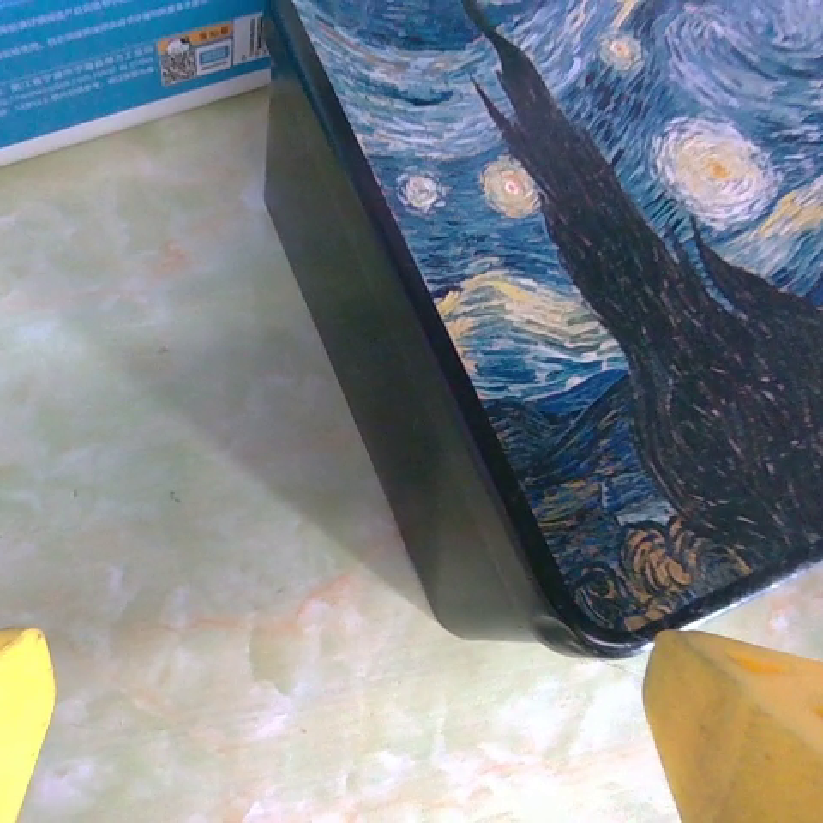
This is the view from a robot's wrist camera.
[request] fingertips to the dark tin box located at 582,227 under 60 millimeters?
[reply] no
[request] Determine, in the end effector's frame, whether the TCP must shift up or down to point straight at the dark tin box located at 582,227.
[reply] up
